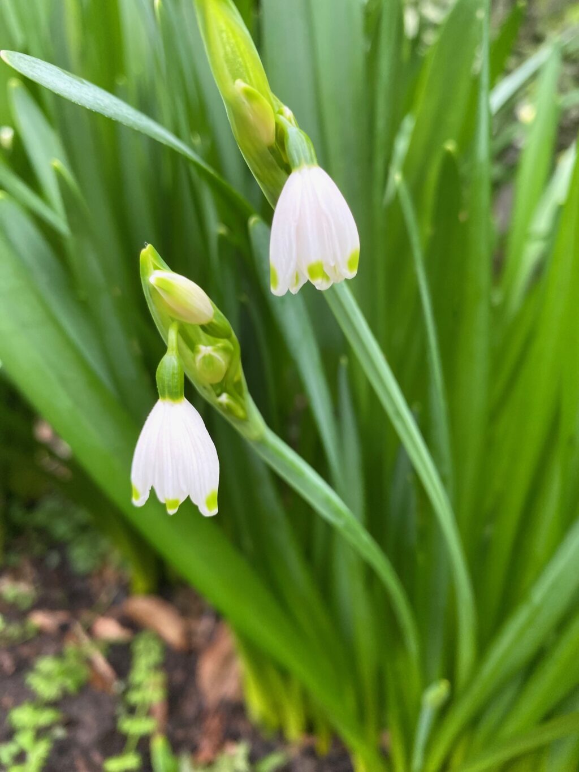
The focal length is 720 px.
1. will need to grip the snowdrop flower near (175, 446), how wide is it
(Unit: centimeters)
1.1 cm
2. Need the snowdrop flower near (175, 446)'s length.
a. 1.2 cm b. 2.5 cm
b
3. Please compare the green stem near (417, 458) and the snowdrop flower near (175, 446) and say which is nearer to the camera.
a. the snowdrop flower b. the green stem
a
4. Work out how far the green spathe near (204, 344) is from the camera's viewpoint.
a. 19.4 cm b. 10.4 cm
b
